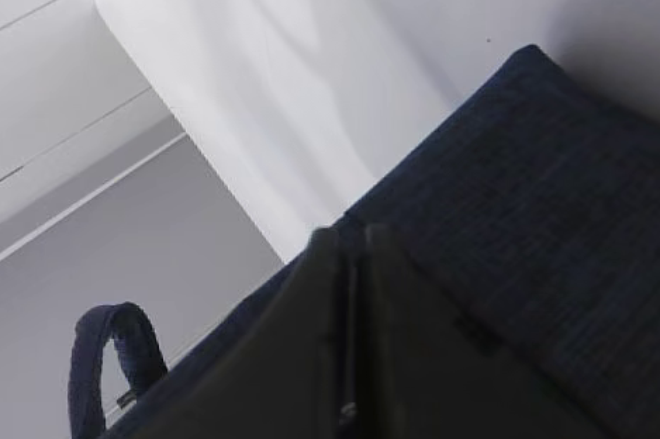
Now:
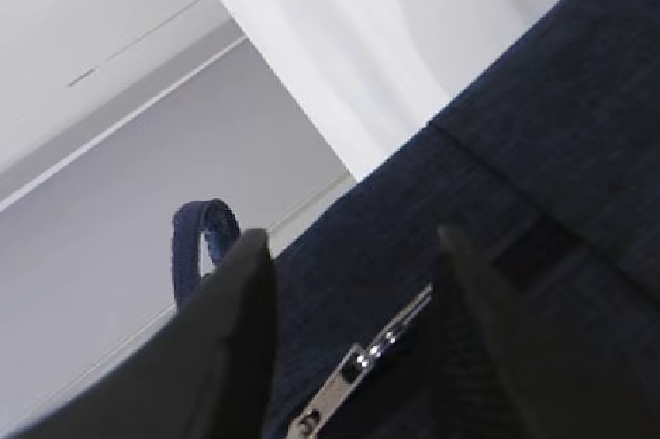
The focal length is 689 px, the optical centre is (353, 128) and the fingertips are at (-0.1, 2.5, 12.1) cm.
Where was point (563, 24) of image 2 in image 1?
[483, 111]
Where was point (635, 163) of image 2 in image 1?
[557, 254]
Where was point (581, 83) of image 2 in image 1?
[502, 170]
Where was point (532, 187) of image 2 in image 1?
[452, 281]
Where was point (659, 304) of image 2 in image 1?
[587, 410]
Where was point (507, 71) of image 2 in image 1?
[427, 158]
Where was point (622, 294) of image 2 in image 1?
[546, 398]
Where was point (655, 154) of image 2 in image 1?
[577, 243]
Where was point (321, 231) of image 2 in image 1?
[223, 336]
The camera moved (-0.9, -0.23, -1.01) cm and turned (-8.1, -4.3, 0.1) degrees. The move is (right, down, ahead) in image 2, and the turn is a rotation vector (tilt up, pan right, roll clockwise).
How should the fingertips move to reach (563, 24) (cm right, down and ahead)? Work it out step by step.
Match in image 1: (483, 111)
Lens distortion: small
Without the rotation = (483, 111) rotated by (8.1, 4.3, -0.1) degrees = (540, 11)
Disparity in x = 540 - 563 = -23 px
Pixels from centre = 540 - 353 = 187 px
Depth = (focal length * move right - pixels from centre * move ahead) / disparity = (689 * (-0.9) - 187 * (-1.01)) / (-23) = (-620.1 - (-188.87)) / (-23) = -431.23 / (-23) = 18.7 cm
Right of the camera = (x - centre x) * depth / focal length = (563 - 353) * 18.7 / 689 = 5.7 cm
Down from the camera = (y - centre y) * depth / focal length = (24 - 128) * 18.7 / 689 = -2.8 cm
Offset = (right, down, depth) - fingertips = (5.7, -2.8, 18.7) - (-0.1, 2.5, 12.1) = (5.8, -5.3, 6.6) cm
If I closed now, would that point be between the fingertips? no
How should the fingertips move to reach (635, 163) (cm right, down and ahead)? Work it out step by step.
Match in image 1: (557, 254)
Lens distortion: small, but the parallax is too slight for a reliable depth
Depth ~ 16.3 cm
Right of the camera = (x - centre x) * depth / focal length = (635 - 353) * 16.3 / 689 = 6.7 cm
Down from the camera = (y - centre y) * depth / focal length = (163 - 128) * 16.3 / 689 = 0.8 cm
Offset = (right, down, depth) - fingertips = (6.7, 0.8, 16.3) - (-0.1, 2.5, 12.1) = (6.8, -1.7, 4.2) cm
If I closed now, would that point be between the fingertips? no
